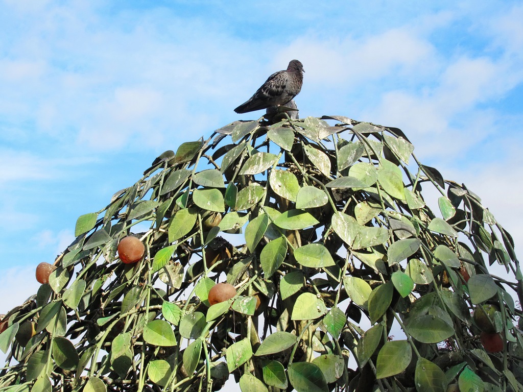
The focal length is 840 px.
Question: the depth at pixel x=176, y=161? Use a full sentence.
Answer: The distance from the camera to pixel x=176, y=161 is 396.8 centimetres.

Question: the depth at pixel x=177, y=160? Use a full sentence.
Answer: The distance from the camera to pixel x=177, y=160 is 396.8 centimetres.

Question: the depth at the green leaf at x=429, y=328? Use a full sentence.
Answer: The distance from the camera to the green leaf at x=429, y=328 is 305.5 centimetres.

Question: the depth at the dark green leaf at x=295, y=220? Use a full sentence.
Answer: The distance from the camera to the dark green leaf at x=295, y=220 is 337.2 centimetres.

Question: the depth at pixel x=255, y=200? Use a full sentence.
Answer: The distance from the camera to pixel x=255, y=200 is 352.1 centimetres.

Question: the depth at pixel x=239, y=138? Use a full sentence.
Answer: The distance from the camera to pixel x=239, y=138 is 376.8 centimetres.

